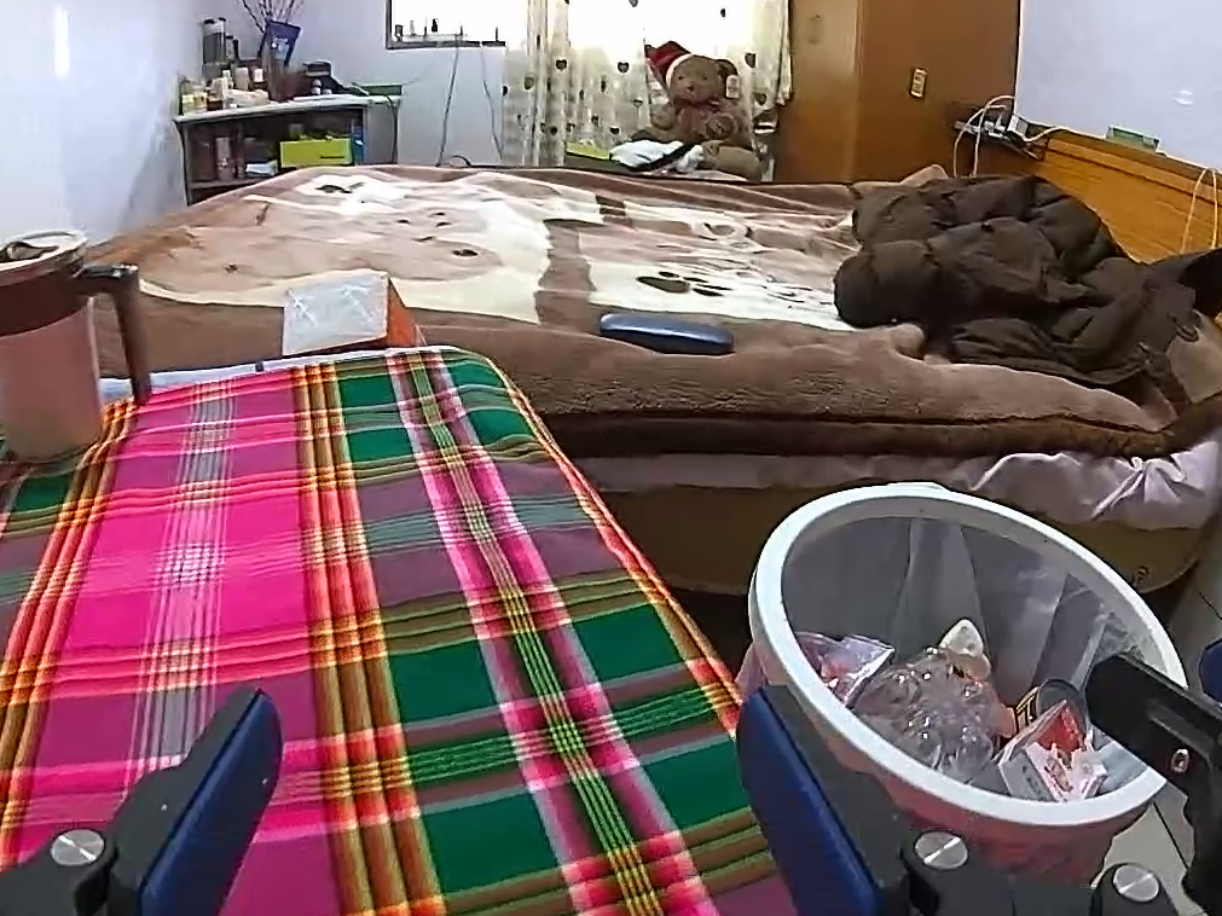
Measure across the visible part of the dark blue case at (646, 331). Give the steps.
Real size ≈ 14.7 cm
Endpoints: (598, 327), (733, 339)
Size in the image = √((733 − 598)² + (339 − 327)²) = 136 px
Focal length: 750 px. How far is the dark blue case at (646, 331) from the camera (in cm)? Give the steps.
Depth = focal length × real size / size in the image = 750 × 14.7 / 136 = 81.1 cm
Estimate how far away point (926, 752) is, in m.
0.233
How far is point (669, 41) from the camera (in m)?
2.240
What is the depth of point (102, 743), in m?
0.234
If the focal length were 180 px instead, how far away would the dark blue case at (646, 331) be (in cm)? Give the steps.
Depth = focal length × real size / size in the image = 180 × 14.7 / 136 = 19.5 cm
